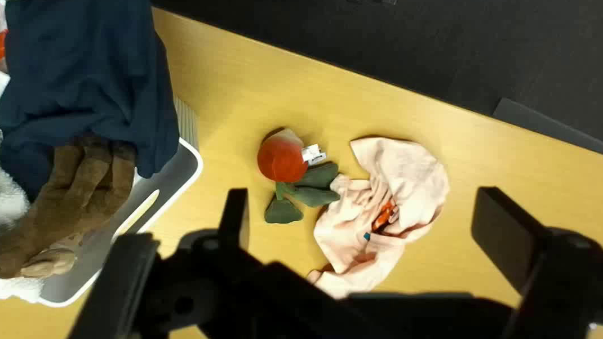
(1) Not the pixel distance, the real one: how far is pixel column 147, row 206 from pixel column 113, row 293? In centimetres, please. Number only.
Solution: 50
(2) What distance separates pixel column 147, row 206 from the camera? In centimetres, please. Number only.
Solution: 57
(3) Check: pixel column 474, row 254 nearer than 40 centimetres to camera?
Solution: Nope.
